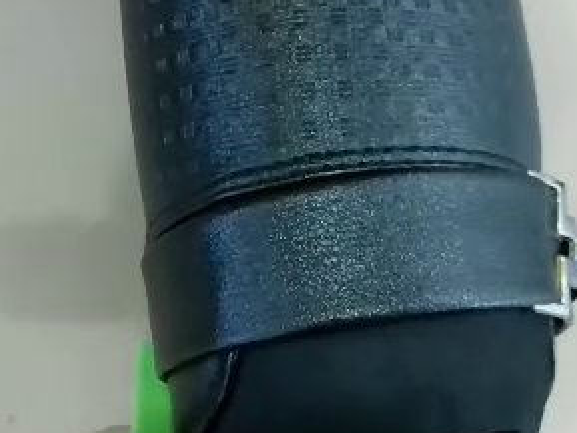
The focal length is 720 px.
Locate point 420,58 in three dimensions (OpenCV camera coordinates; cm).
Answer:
(2.1, -2.4, 11.0)

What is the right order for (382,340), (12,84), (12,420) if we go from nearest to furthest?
(382,340)
(12,84)
(12,420)

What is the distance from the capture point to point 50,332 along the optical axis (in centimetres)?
19.0

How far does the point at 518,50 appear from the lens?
12.3 centimetres

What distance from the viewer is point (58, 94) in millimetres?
166

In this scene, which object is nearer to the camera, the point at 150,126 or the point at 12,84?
the point at 150,126

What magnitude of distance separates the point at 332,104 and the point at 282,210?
17mm

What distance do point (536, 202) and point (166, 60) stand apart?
6.4 cm

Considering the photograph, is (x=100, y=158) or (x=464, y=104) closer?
(x=464, y=104)

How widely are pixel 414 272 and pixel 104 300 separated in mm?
110

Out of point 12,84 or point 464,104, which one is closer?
point 464,104

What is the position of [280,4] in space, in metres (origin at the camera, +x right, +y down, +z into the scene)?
(-0.001, -0.032, 0.108)

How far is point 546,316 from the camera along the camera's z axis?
11.3 cm

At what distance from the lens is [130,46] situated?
11.8 cm

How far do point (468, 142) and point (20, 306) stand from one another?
12.9 cm

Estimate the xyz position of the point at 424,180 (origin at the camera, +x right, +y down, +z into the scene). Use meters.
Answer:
(0.020, -0.005, 0.107)

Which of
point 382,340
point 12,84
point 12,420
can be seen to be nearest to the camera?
point 382,340

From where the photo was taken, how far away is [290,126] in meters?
0.107

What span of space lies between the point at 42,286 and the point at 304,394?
11.0 cm

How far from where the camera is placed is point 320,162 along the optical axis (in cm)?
10.6

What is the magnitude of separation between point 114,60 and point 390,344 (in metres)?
0.102

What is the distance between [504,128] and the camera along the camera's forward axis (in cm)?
11.6

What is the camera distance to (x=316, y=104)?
10.7 centimetres
